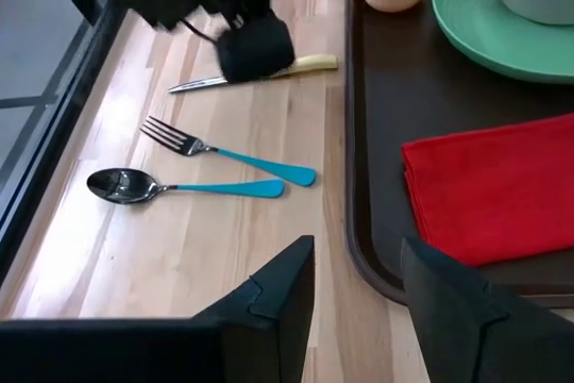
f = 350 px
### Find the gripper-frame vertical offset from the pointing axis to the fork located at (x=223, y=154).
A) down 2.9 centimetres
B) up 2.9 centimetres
A)

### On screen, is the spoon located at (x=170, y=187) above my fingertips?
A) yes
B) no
A)

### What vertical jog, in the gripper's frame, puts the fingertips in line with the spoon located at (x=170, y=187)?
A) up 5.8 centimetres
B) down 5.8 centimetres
B)

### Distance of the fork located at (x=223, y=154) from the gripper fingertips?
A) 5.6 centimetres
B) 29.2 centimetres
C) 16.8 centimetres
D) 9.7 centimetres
B)

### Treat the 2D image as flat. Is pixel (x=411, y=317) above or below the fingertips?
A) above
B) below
B)

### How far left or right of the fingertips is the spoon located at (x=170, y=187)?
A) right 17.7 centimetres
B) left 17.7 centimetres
B)

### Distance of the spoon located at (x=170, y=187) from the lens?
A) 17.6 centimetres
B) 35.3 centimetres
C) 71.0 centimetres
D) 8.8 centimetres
B)

